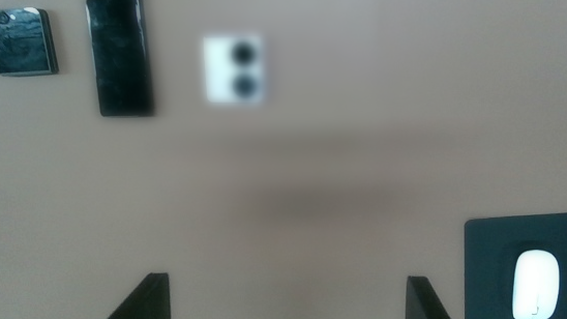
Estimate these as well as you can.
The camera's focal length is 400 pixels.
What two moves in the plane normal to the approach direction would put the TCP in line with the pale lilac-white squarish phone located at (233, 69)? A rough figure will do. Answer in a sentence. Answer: The alignment correction needed for the pale lilac-white squarish phone located at (233, 69) in the gripper's frame is 0.10 m left and 0.11 m up.
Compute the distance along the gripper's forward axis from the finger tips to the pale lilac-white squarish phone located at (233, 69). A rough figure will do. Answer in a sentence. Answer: Depth-wise, along the approach, the pale lilac-white squarish phone located at (233, 69) lies in front of the fingers by 0.36 m.
